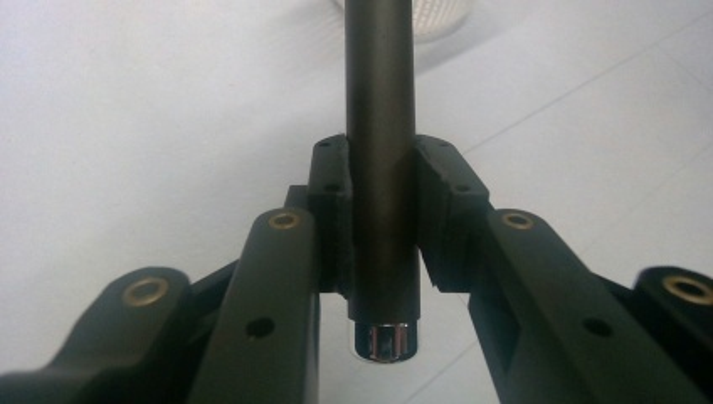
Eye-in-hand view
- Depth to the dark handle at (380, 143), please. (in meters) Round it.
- About 0.10 m.
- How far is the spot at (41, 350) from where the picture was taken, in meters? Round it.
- Roughly 0.16 m from the viewpoint.
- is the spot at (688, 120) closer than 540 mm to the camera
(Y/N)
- Y
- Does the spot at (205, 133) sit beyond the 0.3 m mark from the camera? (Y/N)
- N
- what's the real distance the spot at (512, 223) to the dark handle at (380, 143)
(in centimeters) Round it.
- I get 4 cm.
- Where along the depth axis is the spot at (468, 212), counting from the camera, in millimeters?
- 83 mm.
